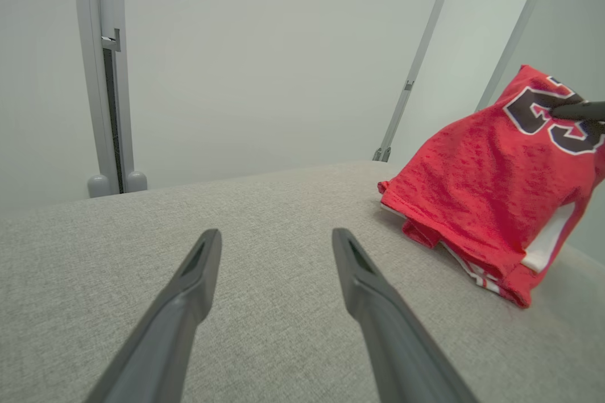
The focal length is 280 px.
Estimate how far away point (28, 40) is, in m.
0.41
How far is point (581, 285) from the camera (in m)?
0.30
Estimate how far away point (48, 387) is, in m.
0.12
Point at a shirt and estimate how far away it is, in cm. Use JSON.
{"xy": [487, 194], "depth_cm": 26.7}
